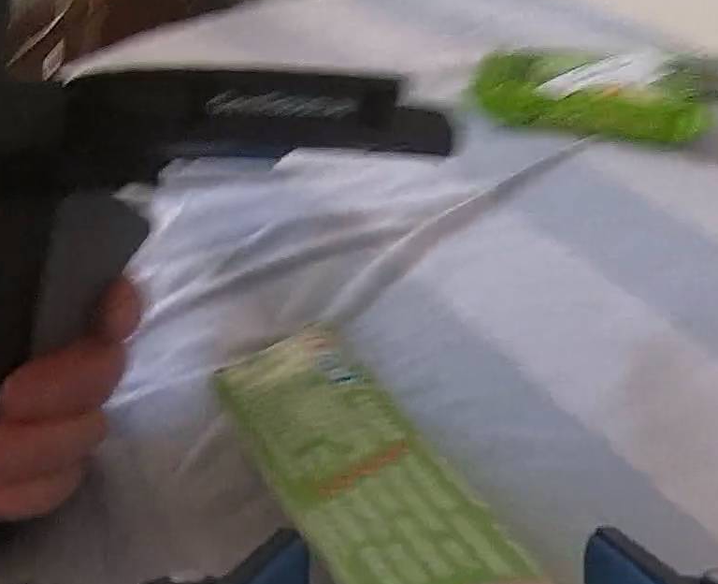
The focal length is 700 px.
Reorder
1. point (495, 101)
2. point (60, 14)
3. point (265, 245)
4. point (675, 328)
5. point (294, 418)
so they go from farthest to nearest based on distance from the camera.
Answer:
point (60, 14) → point (495, 101) → point (265, 245) → point (675, 328) → point (294, 418)

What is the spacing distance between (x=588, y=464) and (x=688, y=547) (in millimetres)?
38

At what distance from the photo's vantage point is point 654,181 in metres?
0.298

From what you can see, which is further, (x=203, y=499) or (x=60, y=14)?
(x=60, y=14)

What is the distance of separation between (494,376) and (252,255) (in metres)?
0.113

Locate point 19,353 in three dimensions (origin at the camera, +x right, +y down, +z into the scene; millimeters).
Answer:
(-91, 13, 169)

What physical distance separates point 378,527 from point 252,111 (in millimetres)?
97

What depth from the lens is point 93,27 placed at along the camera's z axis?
727 millimetres

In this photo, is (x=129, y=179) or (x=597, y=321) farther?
(x=597, y=321)

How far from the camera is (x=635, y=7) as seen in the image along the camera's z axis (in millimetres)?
507

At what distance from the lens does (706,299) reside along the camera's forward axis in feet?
0.764

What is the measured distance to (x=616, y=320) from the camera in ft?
0.750

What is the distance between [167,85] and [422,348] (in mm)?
120

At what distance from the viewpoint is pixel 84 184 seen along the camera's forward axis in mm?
170

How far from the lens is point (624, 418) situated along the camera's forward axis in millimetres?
195

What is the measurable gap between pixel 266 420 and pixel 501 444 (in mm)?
68

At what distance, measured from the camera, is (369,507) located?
143mm

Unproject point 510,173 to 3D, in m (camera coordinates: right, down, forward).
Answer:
(0.067, -0.055, 0.306)

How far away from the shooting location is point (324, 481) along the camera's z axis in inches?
5.92

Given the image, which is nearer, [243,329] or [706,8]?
[243,329]

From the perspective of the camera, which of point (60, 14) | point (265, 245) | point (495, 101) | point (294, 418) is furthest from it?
point (60, 14)

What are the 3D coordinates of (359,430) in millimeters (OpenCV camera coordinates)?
(0, 33, 161)

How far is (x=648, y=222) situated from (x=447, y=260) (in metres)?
0.090
